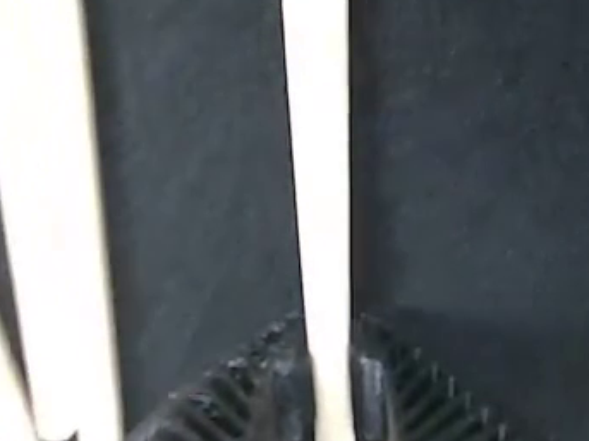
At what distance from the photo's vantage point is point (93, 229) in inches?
4.58

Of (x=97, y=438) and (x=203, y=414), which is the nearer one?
(x=203, y=414)

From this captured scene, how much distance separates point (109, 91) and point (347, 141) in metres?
0.033

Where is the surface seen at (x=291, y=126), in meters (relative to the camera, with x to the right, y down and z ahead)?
(0.000, -0.013, 0.112)

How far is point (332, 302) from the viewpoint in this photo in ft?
0.392

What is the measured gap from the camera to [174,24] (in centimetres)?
10.8

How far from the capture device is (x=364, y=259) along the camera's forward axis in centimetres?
11.8

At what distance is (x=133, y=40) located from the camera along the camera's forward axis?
0.355 ft

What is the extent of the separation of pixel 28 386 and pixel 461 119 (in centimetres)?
7.7

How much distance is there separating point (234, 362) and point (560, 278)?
0.052 metres

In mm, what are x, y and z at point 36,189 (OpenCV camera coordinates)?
(-36, -4, 115)

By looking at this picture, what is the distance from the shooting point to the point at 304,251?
118 mm

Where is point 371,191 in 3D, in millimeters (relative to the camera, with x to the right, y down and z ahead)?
(11, -4, 114)

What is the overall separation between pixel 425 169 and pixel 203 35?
0.036 meters

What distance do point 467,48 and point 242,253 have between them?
0.044 metres

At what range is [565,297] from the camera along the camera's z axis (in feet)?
0.392

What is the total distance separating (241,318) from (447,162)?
0.129ft

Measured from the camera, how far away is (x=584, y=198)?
4.52 inches

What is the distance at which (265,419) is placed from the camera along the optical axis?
0.347ft
